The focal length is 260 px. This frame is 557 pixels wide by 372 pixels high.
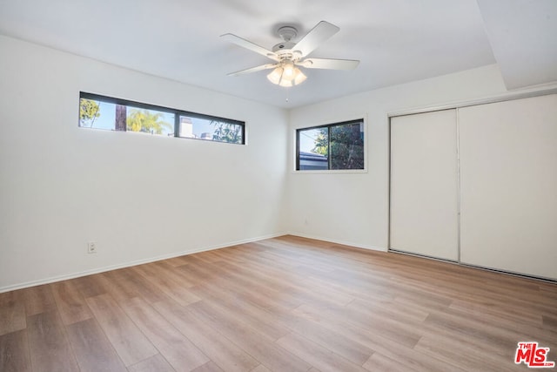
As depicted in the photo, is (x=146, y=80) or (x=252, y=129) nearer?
(x=146, y=80)

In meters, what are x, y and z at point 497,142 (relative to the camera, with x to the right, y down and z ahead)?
(2.61, -0.52, 3.09)

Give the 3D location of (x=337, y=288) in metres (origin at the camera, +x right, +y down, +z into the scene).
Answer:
(0.59, 1.03, 2.60)

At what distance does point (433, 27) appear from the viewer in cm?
230

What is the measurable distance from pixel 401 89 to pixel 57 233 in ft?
15.4

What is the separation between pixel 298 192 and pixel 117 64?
344 centimetres

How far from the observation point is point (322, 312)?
2.14 meters

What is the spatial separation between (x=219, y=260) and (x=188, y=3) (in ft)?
9.30

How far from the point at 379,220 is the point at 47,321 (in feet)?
12.8

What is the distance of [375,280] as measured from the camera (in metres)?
2.79

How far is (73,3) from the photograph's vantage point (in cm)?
203

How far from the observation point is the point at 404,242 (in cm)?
384

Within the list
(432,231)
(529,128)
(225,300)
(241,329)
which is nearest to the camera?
(241,329)

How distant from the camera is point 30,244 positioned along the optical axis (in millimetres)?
2633

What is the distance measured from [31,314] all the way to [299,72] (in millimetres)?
3084

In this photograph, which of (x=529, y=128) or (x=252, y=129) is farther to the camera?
(x=252, y=129)

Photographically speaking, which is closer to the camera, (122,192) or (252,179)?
(122,192)

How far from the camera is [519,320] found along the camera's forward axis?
2.00 metres

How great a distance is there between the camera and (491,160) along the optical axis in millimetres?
3125

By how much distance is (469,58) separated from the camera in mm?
2902

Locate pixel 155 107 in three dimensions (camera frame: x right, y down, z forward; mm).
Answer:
(-1679, -1068, 3535)

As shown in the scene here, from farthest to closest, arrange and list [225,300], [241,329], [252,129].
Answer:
1. [252,129]
2. [225,300]
3. [241,329]

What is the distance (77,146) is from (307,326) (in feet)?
9.89
